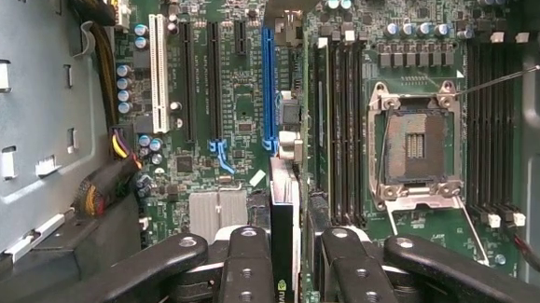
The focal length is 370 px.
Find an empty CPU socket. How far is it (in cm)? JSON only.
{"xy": [416, 144], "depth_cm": 29.2}
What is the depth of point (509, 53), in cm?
29.3
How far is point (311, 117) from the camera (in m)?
0.285
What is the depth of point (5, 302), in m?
0.142
